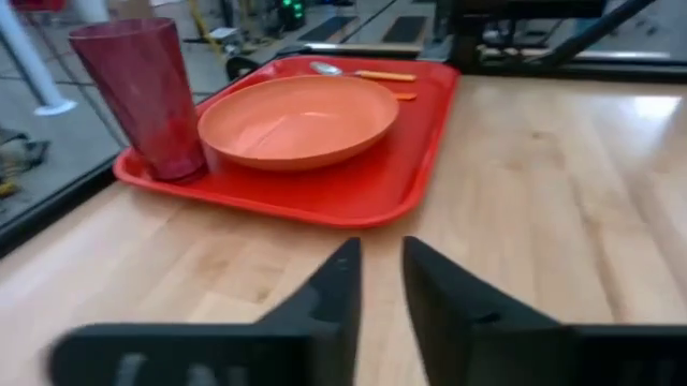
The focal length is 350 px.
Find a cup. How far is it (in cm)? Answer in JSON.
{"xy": [127, 49], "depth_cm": 29.0}
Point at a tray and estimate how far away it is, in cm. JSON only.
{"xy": [359, 193], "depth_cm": 35.8}
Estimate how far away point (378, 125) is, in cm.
43.4
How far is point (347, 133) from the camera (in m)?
0.449
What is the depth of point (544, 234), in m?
0.296
